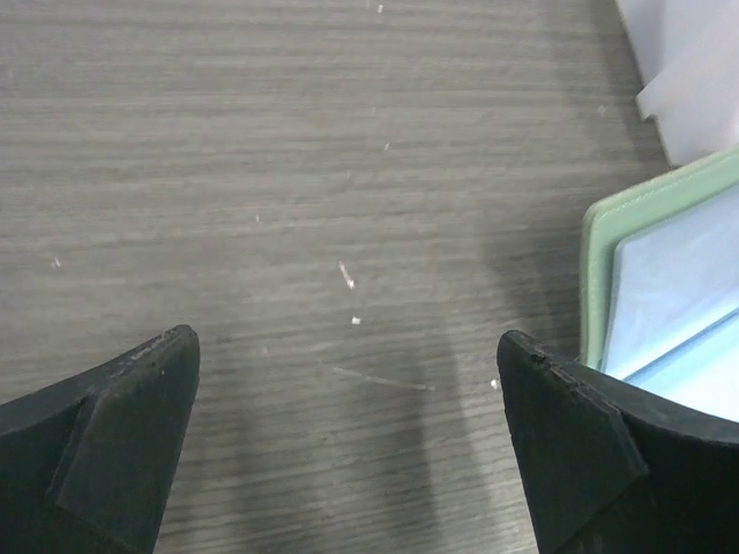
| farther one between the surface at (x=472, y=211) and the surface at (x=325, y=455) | the surface at (x=472, y=211) |
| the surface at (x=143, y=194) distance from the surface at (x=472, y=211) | 13.0cm |
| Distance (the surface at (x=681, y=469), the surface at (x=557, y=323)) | 13.5cm |
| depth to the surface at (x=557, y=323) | 19.7cm |
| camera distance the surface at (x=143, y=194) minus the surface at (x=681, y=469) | 11.8cm |
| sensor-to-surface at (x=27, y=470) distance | 6.9cm |
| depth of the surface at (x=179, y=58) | 21.2cm |
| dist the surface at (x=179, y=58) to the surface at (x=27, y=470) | 19.1cm |
